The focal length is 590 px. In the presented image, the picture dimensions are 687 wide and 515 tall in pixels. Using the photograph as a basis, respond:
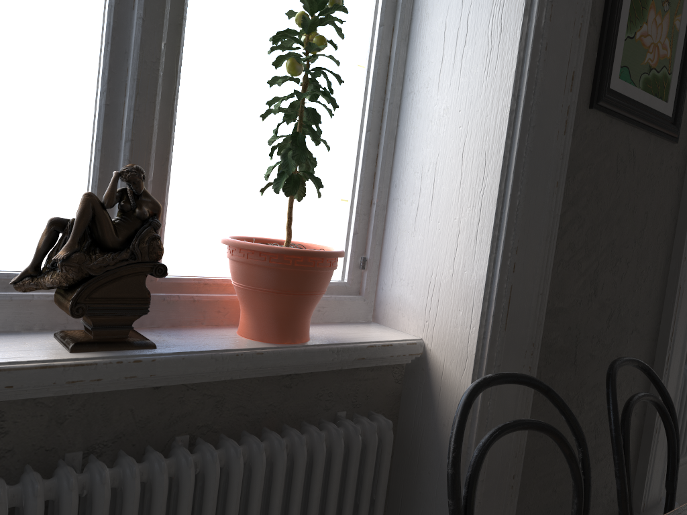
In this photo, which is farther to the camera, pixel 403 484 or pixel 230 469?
pixel 403 484

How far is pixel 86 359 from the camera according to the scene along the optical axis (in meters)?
0.98

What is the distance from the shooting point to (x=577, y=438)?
1246 millimetres

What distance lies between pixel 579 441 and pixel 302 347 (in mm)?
614

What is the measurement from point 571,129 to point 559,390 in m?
0.70

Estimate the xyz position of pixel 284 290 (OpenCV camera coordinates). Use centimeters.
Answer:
(-17, 7, 121)

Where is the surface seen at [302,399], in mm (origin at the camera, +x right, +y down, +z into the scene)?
(-149, 321, 1338)

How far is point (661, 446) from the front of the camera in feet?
6.76

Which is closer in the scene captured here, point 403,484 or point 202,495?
point 202,495

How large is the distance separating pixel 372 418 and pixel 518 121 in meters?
0.77

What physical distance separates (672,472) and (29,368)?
153 centimetres

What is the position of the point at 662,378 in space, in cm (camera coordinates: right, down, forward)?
(97, 40, 197)

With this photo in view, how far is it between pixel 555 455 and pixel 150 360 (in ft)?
3.79

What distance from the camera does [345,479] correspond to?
135 cm

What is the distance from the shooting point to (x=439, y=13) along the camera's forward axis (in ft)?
4.94

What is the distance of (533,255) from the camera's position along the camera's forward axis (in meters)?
1.41

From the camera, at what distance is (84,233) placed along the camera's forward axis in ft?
3.36

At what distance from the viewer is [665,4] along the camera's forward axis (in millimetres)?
1697

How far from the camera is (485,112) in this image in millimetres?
1377

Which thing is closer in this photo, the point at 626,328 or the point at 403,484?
the point at 403,484

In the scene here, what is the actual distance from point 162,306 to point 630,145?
133cm

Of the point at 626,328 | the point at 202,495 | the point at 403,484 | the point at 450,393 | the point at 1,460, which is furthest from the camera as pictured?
the point at 626,328

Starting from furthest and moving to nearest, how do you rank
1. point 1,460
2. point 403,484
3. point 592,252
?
1. point 592,252
2. point 403,484
3. point 1,460
